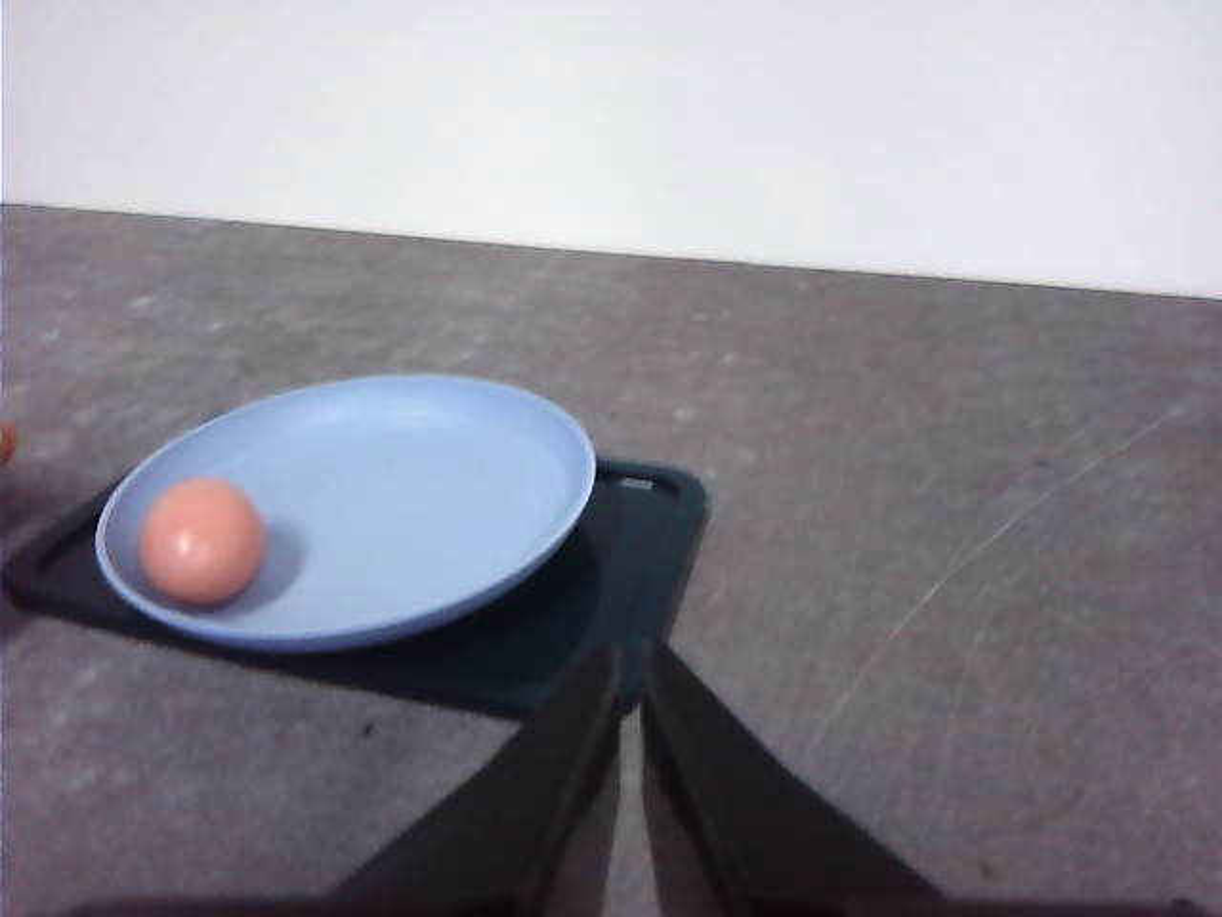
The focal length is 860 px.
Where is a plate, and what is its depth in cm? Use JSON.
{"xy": [409, 495], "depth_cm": 39.4}
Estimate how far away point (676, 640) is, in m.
0.33
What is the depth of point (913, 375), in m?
0.54
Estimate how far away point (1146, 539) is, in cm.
39.4
